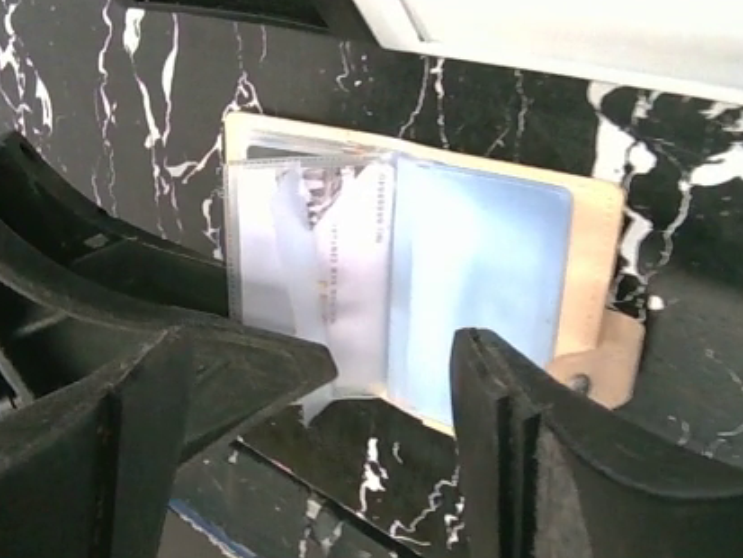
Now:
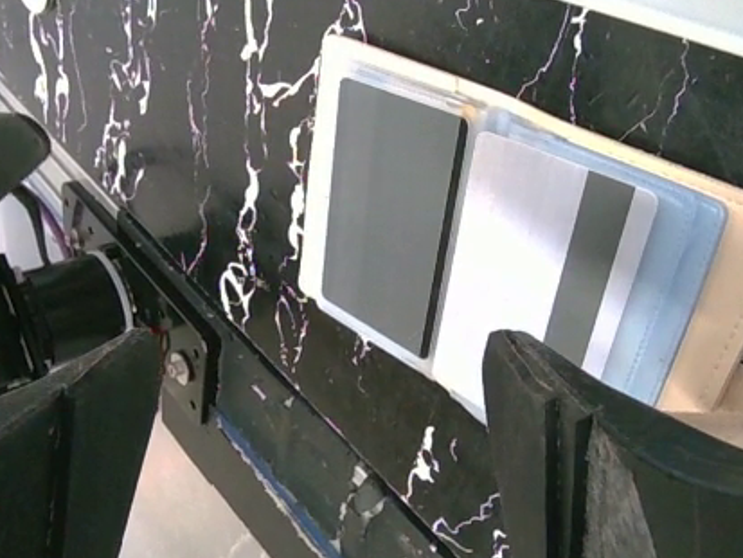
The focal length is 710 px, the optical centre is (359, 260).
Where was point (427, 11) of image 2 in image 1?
[312, 81]
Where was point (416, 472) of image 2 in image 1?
[367, 485]
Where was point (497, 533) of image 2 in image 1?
[449, 518]
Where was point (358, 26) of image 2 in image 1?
[253, 102]
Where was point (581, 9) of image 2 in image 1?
[438, 60]
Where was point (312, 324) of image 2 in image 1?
hidden
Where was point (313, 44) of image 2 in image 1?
[214, 123]
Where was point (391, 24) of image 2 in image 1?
[283, 96]
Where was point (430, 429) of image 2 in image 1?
[373, 440]
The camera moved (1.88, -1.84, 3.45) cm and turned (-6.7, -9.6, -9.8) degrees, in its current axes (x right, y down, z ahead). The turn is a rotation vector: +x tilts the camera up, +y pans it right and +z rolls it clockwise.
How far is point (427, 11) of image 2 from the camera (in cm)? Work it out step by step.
Match in image 1: (312, 81)
Lens distortion: small
With the camera's turn undone = (312, 81) rotated by (6.7, 9.6, 9.8) degrees = (471, -7)
Disparity in x = 471 - 427 = 44 px
Pixels from centre = 471 - 359 = 112 px
Depth = (focal length · move right - pixels from centre · move ahead) / disparity = (710 · 1.88 - 112 · 3.45) / 44 = (1334.8 - 386.4) / 44 = 948.4 / 44 = 21.6 cm
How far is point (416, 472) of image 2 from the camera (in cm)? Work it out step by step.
Match in image 1: (367, 485)
Lens distortion: small
With the camera's turn undone = (367, 485) rotated by (6.7, 9.6, 9.8) degrees = (454, 407)
Disparity in y = 407 - 472 = -65 px
Pixels from centre = 407 - 260 = 147 px
Depth = (focal length · move down - pixels from centre · move ahead) / disparity = (710 · (-1.84) - 147 · 3.45) / (-65) = (-1306.4 - 507.15) / (-65) = -1813.55 / (-65) = 27.9 cm
